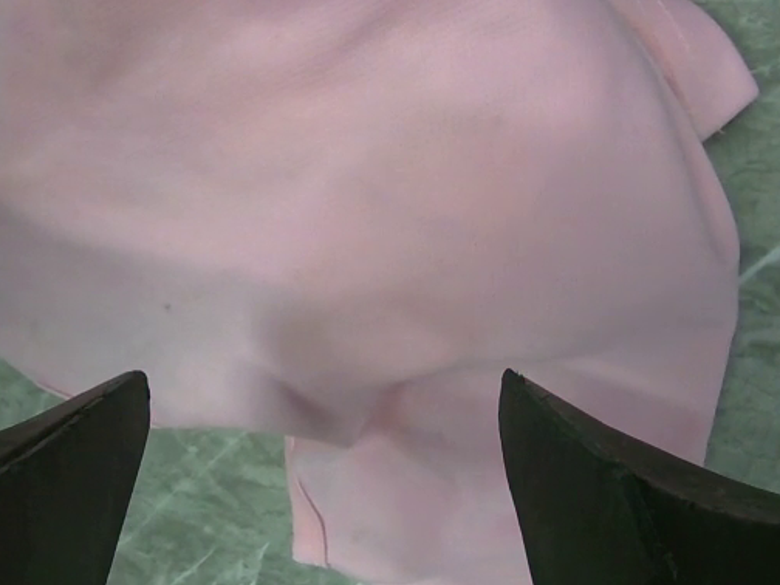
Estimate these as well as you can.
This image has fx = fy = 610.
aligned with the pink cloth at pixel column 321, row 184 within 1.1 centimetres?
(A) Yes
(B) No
B
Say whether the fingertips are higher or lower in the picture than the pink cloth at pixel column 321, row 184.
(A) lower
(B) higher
A
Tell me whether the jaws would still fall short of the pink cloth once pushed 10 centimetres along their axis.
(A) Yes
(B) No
B
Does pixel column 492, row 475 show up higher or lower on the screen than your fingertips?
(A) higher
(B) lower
B
